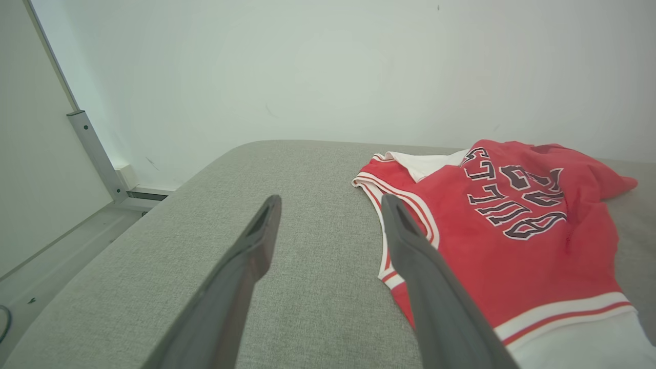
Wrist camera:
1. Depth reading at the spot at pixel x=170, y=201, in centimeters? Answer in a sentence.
Along the camera's viewing axis, the spot at pixel x=170, y=201 is 35.4 cm out.
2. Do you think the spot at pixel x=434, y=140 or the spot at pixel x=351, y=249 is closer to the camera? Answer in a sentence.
Of the spot at pixel x=351, y=249 and the spot at pixel x=434, y=140, the one nearer the lens is the spot at pixel x=351, y=249.
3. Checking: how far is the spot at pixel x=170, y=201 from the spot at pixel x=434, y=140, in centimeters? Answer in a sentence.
The spot at pixel x=434, y=140 lies at a distance from the spot at pixel x=170, y=201 of about 59.4 cm.
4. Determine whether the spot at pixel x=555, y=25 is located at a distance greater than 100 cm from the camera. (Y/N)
N
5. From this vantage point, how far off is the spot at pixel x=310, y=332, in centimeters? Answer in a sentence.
The scene depth at the spot at pixel x=310, y=332 is 19.3 cm.
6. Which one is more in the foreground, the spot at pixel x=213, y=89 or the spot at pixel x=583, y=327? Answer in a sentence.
Comparing the spot at pixel x=213, y=89 with the spot at pixel x=583, y=327, the nearer to the camera is the spot at pixel x=583, y=327.
